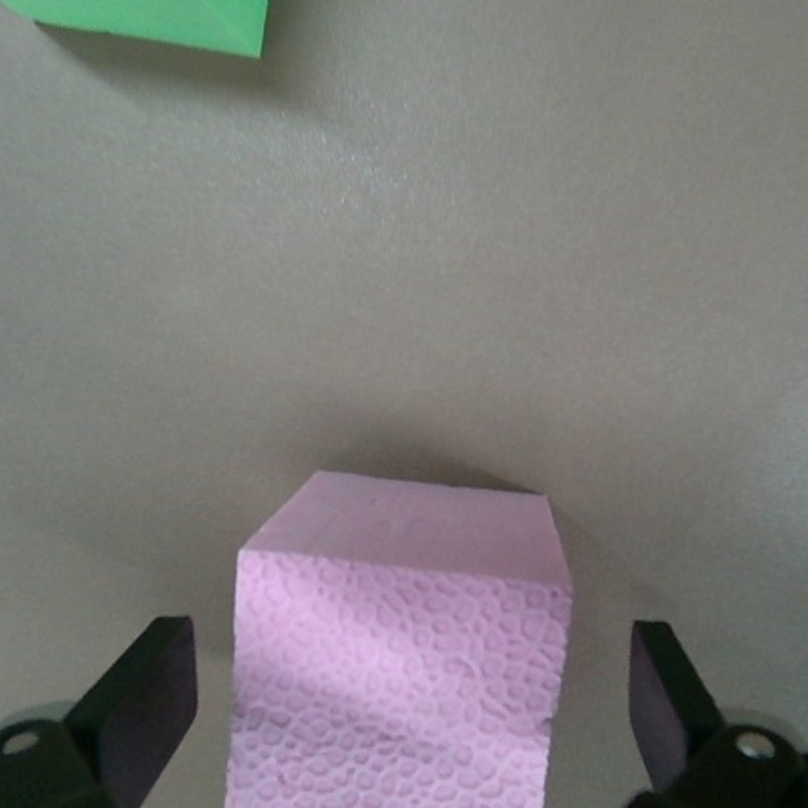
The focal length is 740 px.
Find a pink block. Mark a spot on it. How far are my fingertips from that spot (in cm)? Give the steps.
Where the fingertips would meet: at (412, 662), depth ≈ 16.4 cm
Pink block: at (404, 608), depth ≈ 13.2 cm
Forward = object depth - fingertip depth = 13.2 - 16.4 = -3.2 cm
Right of the fingertips ≈ 0.1 cm
Down from the fingertips ≈ -2.2 cm
Straight-line distance = sqrt(forward^2 + right^2 + down^2) = sqrt((-3.2)^2 + 0.1^2 + (-2.2)^2) = 3.9 cm
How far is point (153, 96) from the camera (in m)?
0.186
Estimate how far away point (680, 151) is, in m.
0.182
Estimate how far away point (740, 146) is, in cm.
18.1
